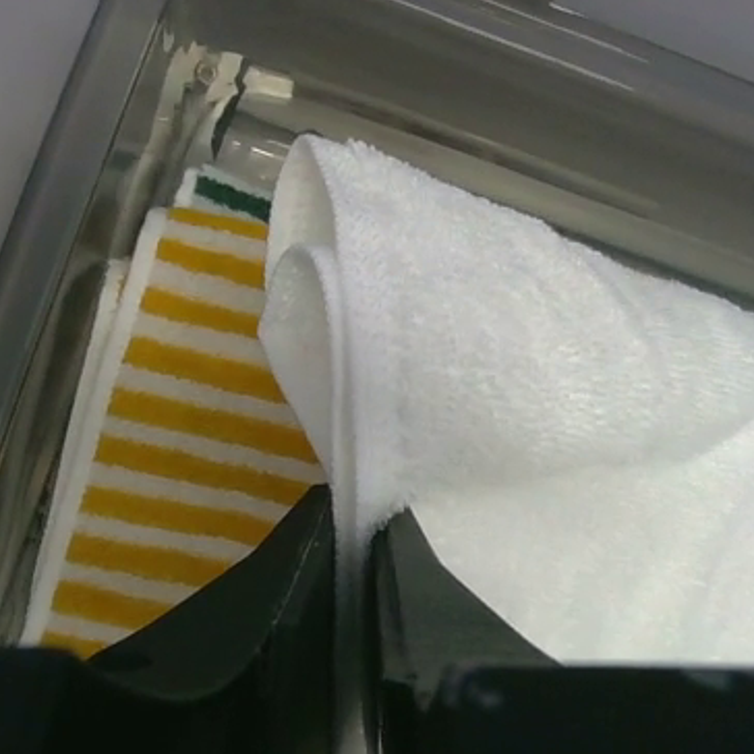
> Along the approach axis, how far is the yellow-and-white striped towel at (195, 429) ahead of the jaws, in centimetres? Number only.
7.6
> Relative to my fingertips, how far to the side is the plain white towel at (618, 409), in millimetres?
right 60
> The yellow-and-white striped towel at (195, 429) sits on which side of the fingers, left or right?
left
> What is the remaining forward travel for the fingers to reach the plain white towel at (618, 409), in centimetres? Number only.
4.5
